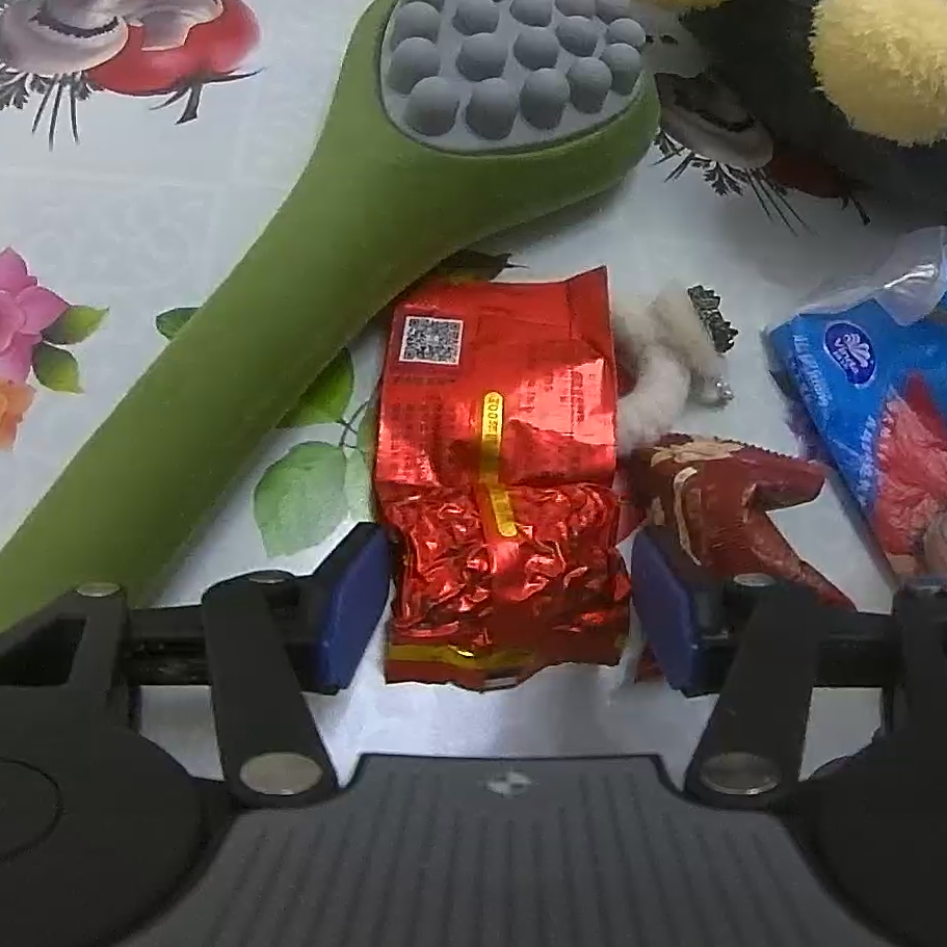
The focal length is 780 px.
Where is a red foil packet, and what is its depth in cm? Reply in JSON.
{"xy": [500, 400], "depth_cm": 18.0}
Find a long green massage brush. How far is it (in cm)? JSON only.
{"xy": [494, 96], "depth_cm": 19.6}
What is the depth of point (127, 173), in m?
0.206
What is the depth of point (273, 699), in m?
0.070
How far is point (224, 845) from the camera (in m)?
0.048
